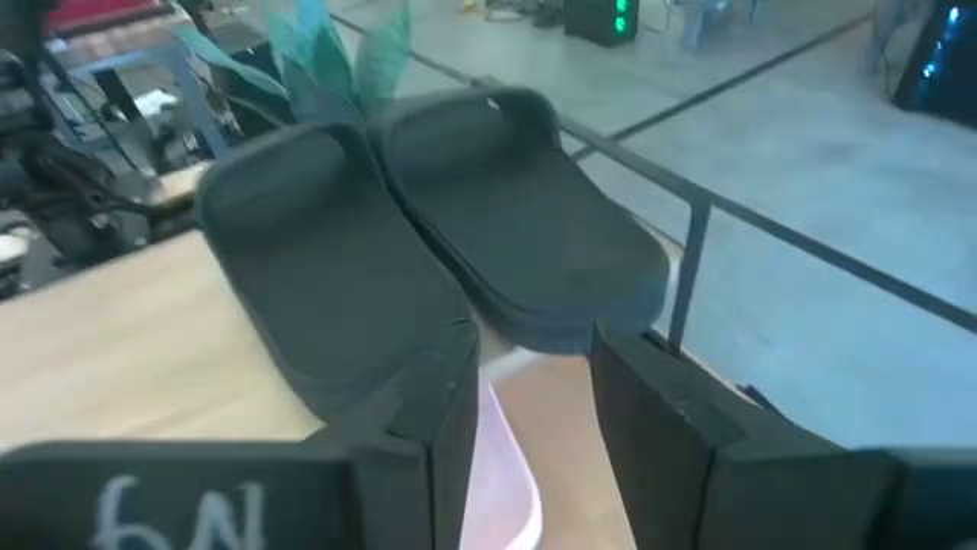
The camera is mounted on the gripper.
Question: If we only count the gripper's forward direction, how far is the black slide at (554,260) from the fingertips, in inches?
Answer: Approximately 3.6 inches.

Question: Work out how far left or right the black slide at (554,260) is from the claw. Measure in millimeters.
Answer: 18 millimeters right.

